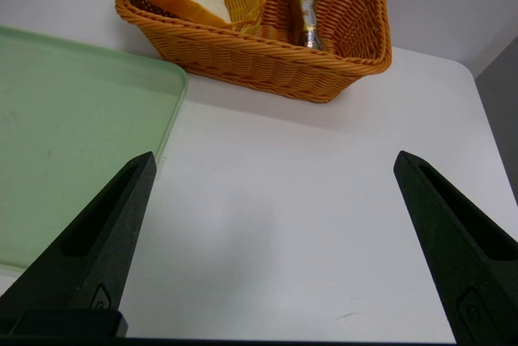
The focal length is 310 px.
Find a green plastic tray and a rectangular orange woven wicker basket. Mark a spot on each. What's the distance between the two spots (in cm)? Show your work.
Green plastic tray: pixel (70, 106), depth ≈ 34.1 cm
Rectangular orange woven wicker basket: pixel (256, 61), depth ≈ 34.0 cm
Difference in the image plane ≈ 21.0 cm
Depth difference = 34.1 - 34.0 = 0.1 cm
Distance = √(difference in the image plane² + depth difference²) = √(21.0² + 0.1²) = 21.0 cm
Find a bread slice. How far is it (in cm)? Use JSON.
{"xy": [211, 15], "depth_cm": 33.0}
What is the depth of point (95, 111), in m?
0.342
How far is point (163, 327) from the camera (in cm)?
24.3
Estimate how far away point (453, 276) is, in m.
0.080
